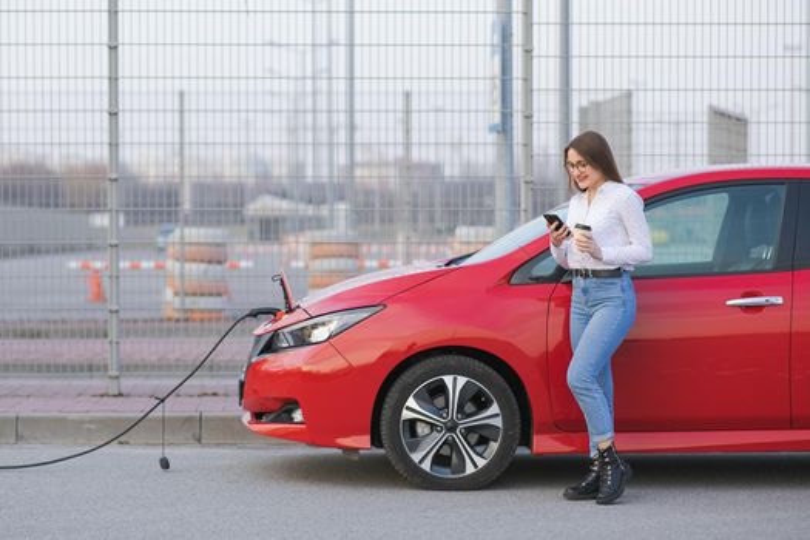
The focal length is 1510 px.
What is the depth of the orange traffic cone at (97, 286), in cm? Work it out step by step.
Edge pixels: (96, 269), (97, 303)
Actual size ≈ 24.2 cm
Apparent size = √((97 − 96)² + (303 − 269)²) = 34 px
Distance = focal length × actual size / apparent size = 1510 × 24.2 / 34 = 1074.8 cm
